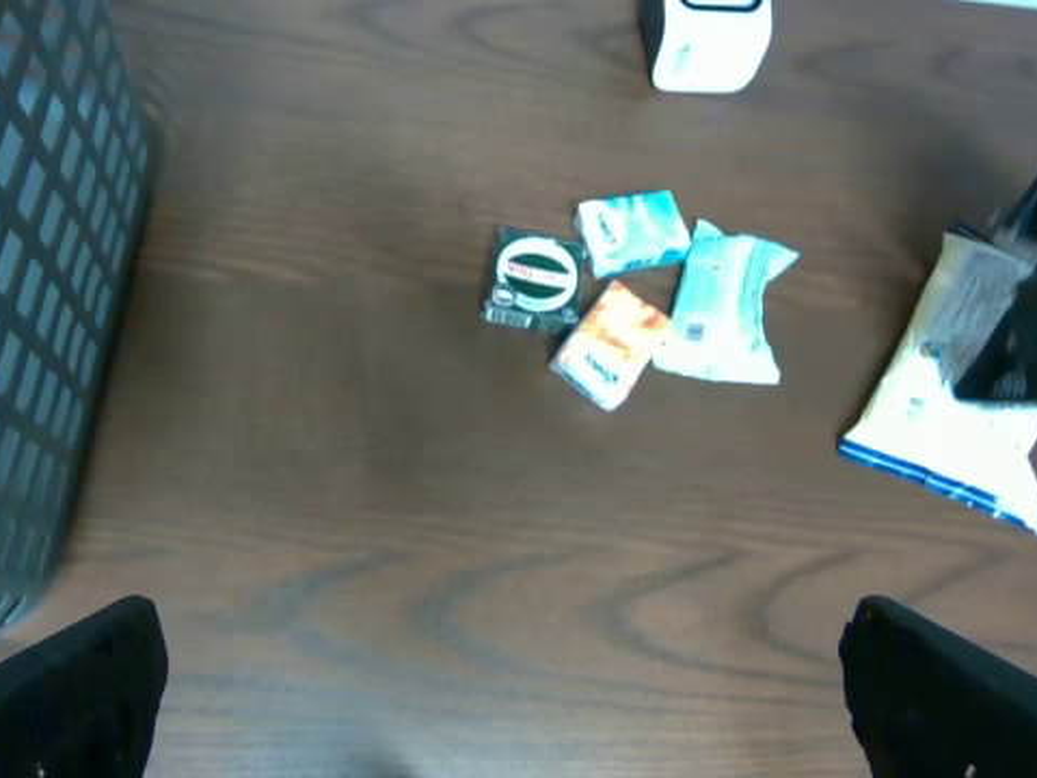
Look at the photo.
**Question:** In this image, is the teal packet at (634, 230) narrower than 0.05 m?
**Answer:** Nope

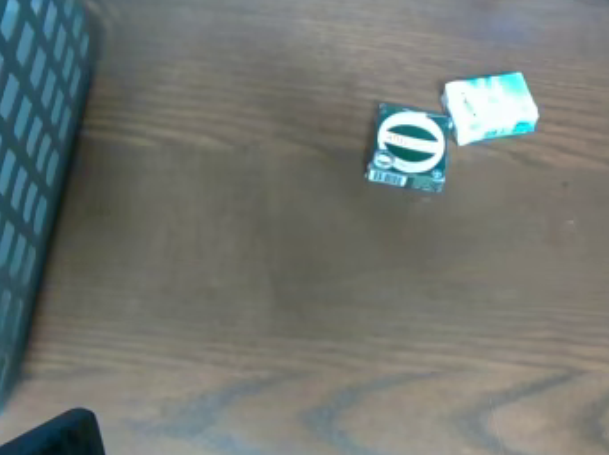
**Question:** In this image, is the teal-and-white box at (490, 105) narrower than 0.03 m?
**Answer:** Nope

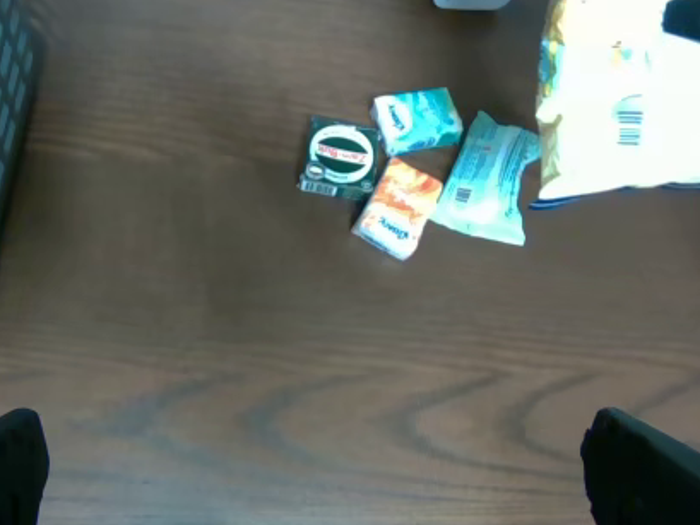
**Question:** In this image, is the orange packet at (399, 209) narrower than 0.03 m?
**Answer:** Nope

